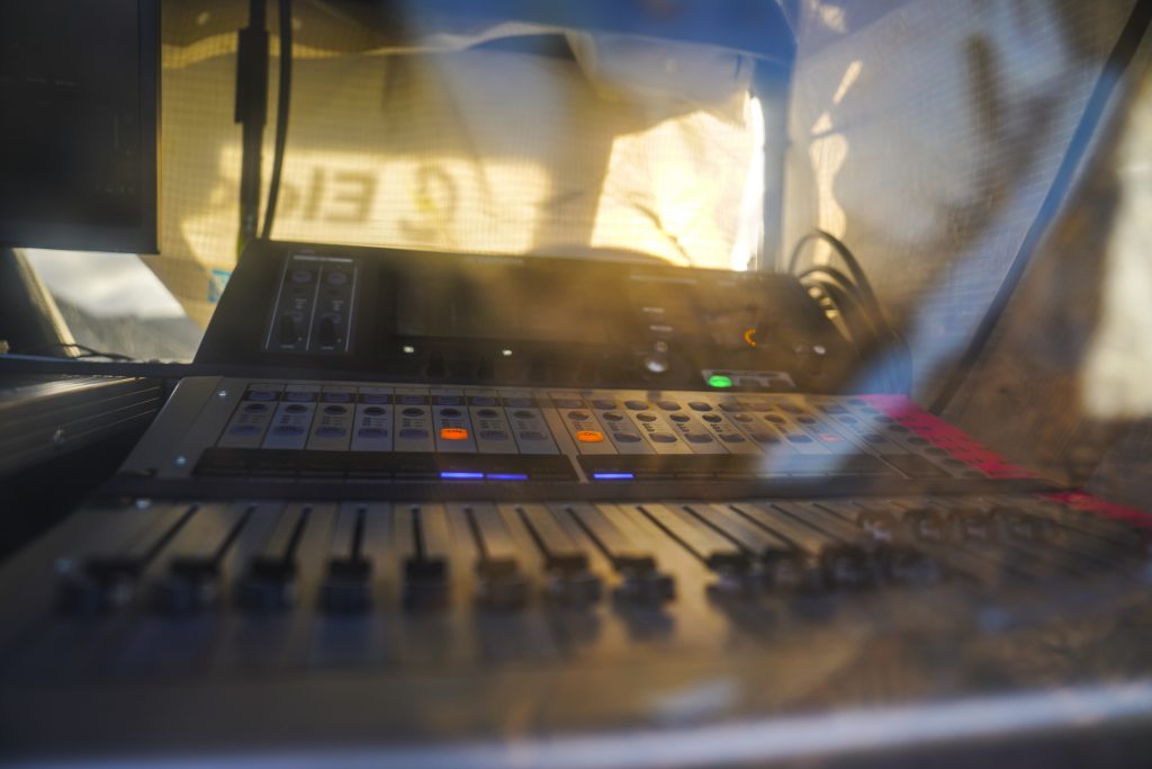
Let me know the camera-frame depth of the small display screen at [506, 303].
62.2 cm.
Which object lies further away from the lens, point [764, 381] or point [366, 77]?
Point [366, 77].
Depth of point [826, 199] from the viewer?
82.2 cm.
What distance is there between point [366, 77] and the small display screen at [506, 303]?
27.9 cm.
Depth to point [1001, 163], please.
64.4 cm.
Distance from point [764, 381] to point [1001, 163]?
22.8 cm.
